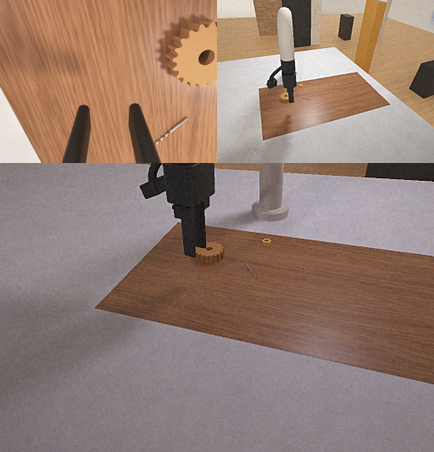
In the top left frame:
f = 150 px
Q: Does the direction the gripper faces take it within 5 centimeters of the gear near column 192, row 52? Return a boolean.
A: False
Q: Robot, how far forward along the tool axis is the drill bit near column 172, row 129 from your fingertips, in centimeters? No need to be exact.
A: About 6 centimeters
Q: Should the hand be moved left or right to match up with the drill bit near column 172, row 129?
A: Right
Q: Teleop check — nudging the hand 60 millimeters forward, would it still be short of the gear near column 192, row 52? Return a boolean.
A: False
